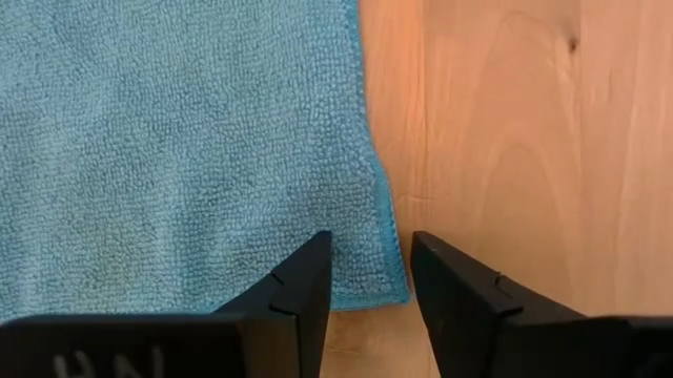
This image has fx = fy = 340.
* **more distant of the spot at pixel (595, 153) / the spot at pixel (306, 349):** The spot at pixel (595, 153).
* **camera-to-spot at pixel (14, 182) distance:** 0.12 m.
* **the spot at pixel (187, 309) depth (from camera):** 0.12 m.
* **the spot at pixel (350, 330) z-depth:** 0.11 m.
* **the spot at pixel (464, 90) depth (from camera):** 0.11 m.
